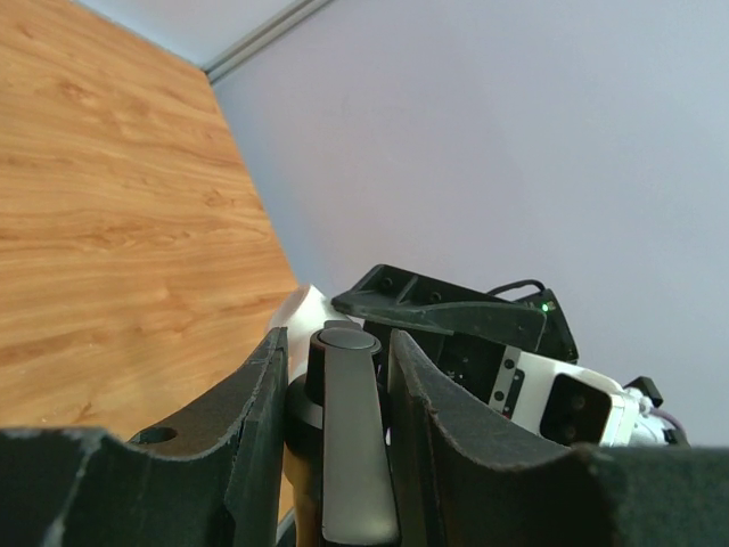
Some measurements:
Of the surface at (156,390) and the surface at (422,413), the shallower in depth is the surface at (422,413).
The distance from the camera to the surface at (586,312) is 0.809 m.
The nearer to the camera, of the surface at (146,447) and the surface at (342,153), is the surface at (146,447).
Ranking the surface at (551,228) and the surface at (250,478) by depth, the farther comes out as the surface at (551,228).
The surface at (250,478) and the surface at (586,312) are 0.821 m apart.
